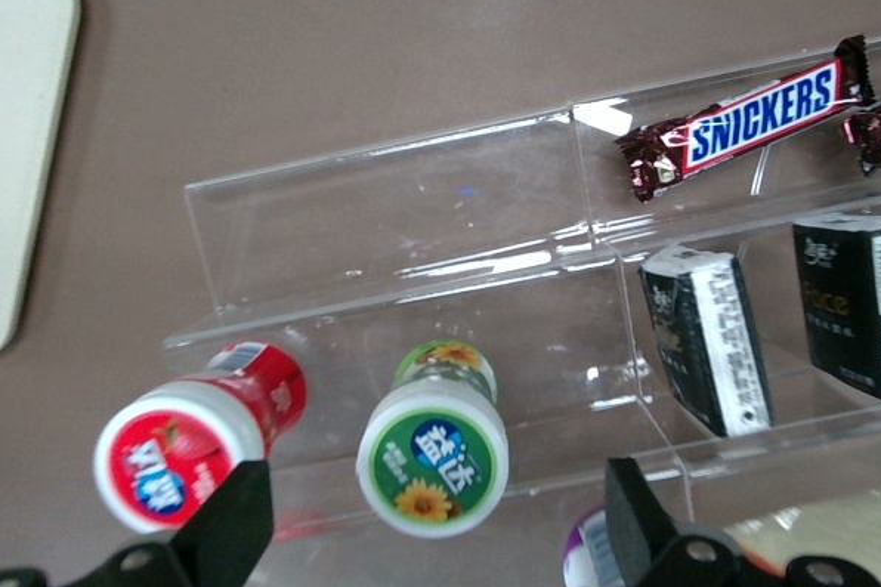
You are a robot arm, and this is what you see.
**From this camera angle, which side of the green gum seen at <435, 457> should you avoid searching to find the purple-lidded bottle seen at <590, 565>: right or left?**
left

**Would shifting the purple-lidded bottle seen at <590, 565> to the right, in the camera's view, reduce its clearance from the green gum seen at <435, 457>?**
no

